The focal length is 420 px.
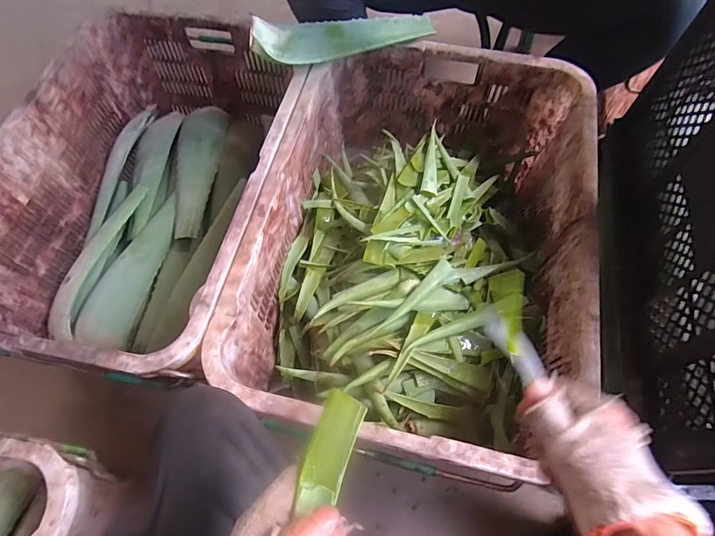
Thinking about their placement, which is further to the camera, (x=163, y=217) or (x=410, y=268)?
(x=163, y=217)

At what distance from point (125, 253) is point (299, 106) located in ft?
1.505

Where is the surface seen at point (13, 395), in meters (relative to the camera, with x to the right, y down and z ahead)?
(-0.721, 0.268, 0.846)

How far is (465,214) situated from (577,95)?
0.928ft

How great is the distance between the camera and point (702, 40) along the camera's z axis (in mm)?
627

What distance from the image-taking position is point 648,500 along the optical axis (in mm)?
265

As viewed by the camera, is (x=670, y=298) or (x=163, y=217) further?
(x=163, y=217)

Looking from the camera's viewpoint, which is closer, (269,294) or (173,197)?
(269,294)

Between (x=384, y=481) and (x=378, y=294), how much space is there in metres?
0.395

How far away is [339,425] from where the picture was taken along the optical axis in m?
0.299

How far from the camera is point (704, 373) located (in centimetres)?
47.2

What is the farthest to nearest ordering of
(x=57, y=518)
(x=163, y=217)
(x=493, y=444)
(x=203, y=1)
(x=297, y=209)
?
(x=203, y=1)
(x=163, y=217)
(x=297, y=209)
(x=493, y=444)
(x=57, y=518)

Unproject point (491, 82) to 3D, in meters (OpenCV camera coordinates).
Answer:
(0.251, -0.349, 0.817)

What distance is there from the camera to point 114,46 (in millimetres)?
898

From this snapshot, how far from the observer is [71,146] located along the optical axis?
84.0 centimetres

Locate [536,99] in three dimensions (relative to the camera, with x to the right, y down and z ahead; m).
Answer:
(0.338, -0.317, 0.820)

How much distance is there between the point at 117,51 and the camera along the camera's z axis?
91.1 centimetres

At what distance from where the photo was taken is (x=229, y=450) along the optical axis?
38.6 cm

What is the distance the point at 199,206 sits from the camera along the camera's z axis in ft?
2.867

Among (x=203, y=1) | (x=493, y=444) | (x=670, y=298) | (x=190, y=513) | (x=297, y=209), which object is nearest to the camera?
(x=190, y=513)

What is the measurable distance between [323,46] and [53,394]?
863 mm

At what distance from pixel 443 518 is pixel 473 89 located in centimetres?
81.2

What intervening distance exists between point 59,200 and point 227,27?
484 millimetres
